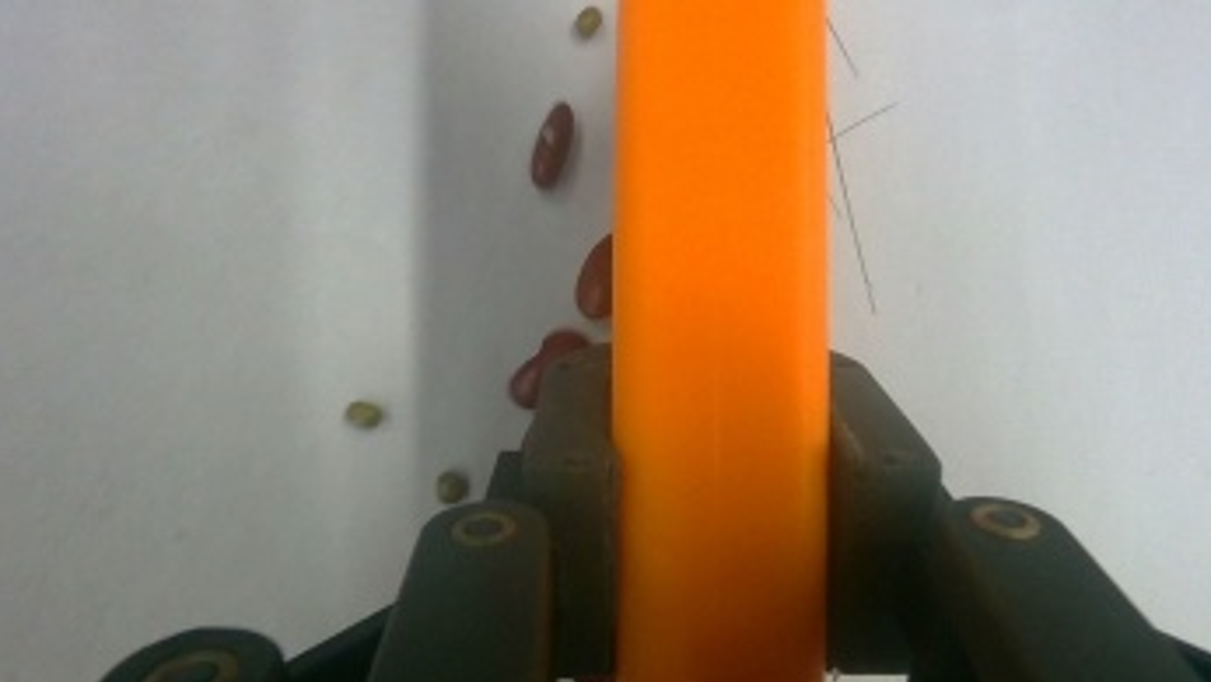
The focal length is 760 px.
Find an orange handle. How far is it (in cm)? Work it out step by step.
Pixel: (719, 225)
Endpoints: (614, 419), (827, 419)
Size in the image = 827 - 614 = 213 px
Real size ≈ 2.0 cm
Depth = focal length * real size / size in the image = 760 * 2.0 / 213 = 7.1 cm
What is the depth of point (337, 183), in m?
0.12
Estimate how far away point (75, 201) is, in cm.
10.5
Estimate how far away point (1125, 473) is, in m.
0.18
